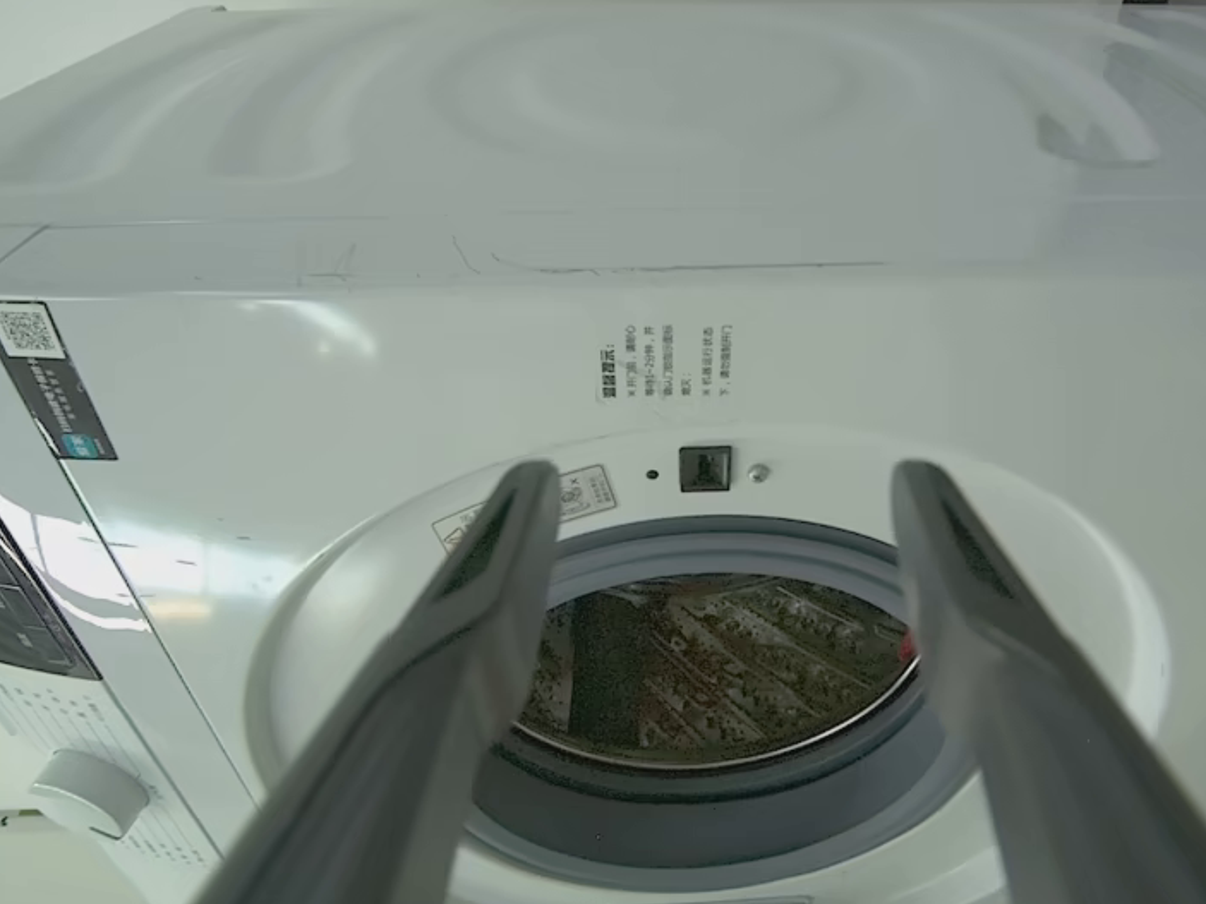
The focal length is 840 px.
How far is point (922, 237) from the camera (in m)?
0.306
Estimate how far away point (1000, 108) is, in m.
0.451
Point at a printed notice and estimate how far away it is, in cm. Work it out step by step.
Location: (661, 359)
Opposite edges: (597, 361), (735, 361)
Size in the image = 735 - 597 = 138 px
Physical size ≈ 4.9 cm
Depth = focal length * physical size / size in the image = 840 * 4.9 / 138 = 29.8 cm
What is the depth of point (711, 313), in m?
0.292
